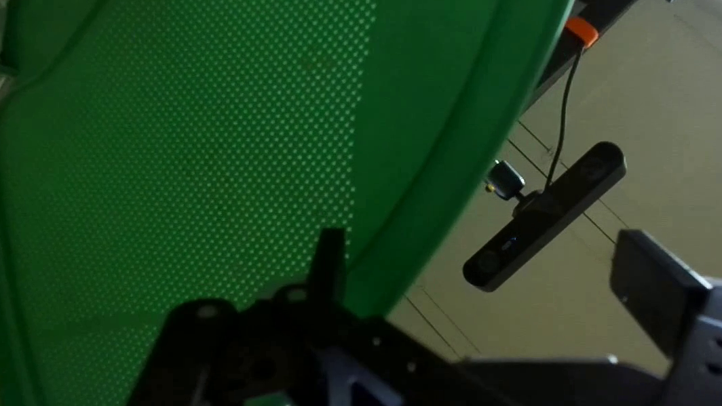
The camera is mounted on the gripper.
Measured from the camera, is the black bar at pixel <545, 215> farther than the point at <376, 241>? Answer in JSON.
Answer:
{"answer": true}
